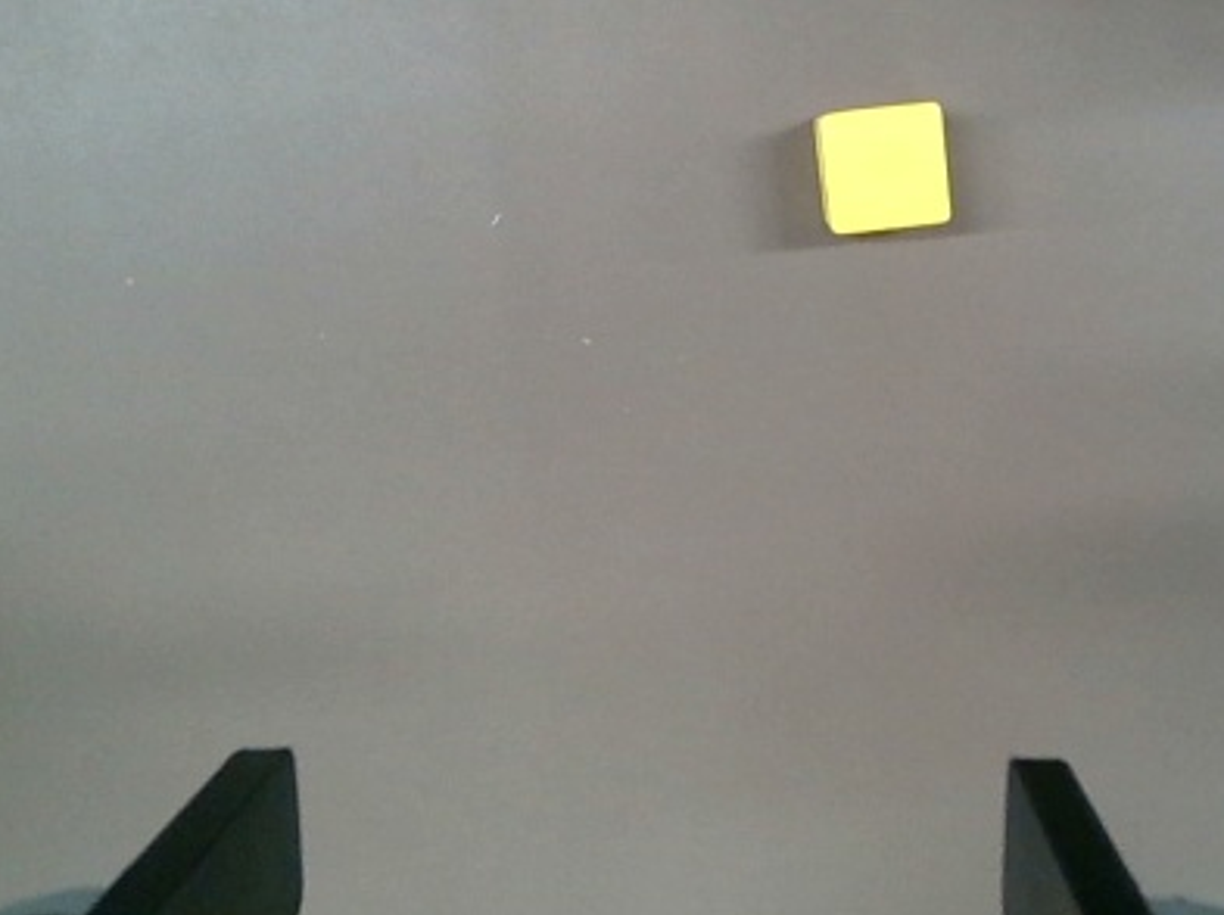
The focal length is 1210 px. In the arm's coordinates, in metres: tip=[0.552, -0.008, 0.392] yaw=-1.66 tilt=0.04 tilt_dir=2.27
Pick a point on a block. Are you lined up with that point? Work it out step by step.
Block: at (882, 169)
Spot straight below the gripper: (732, 357)
Gap right in the picture ≈ 0.063 m
Gap up in the picture ≈ 0.085 m
Picture right, in the arm's axes = (cos(yaw), sin(yaw)) = (cos(-1.66), sin(-1.66)) = (-0.089, -0.996)
Picture up, in the arm's axes = (-sin(yaw), cos(yaw)) = (0.996, -0.089)
Move = gap right * picture right + gap up * picture up = 0.063 * (-0.089, -0.996) + 0.085 * (0.996, -0.089) = (0.079, -0.070) m
New position = tip + move = (0.552, -0.008) + (0.079, -0.070) = (0.631, -0.078) m
Distance to move = sqrt(0.079^2 + (-0.070)^2) = 0.106 m
Lined up (within 0.02 m)? 0.106 >= 0.02, so no
